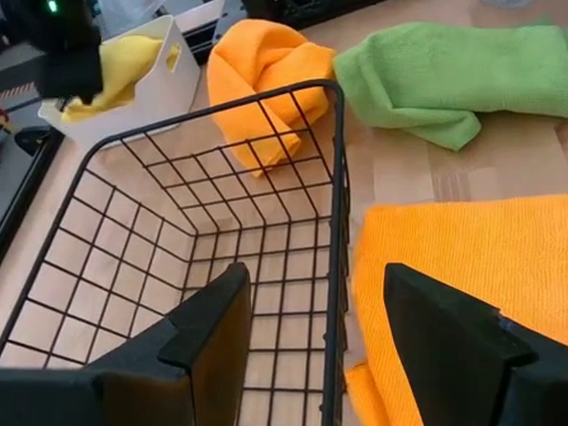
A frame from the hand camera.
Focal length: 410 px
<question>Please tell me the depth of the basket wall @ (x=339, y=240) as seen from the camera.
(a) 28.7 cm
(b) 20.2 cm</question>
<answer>b</answer>
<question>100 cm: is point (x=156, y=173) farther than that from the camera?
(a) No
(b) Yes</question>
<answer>a</answer>
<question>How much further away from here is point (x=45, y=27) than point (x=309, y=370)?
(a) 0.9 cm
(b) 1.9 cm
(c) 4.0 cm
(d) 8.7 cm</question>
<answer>d</answer>
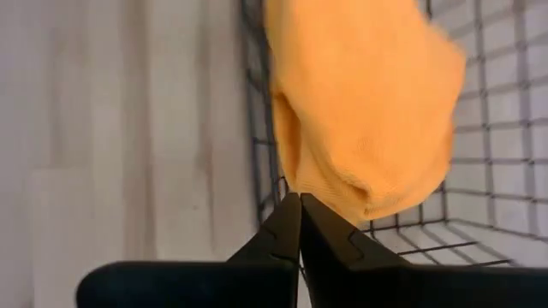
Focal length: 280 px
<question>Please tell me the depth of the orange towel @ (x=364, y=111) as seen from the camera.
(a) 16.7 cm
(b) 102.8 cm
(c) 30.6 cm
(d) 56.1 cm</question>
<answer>a</answer>
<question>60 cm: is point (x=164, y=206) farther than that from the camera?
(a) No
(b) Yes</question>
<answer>a</answer>
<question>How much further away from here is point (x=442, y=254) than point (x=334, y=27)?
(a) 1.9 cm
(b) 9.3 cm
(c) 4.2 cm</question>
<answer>b</answer>
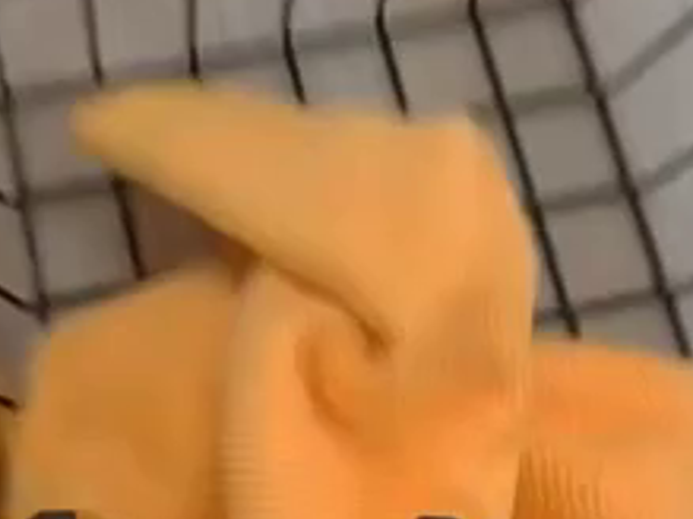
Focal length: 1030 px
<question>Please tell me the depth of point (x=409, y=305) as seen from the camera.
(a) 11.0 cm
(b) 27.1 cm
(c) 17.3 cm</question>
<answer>c</answer>
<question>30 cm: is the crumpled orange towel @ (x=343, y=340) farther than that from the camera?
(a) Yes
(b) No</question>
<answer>b</answer>
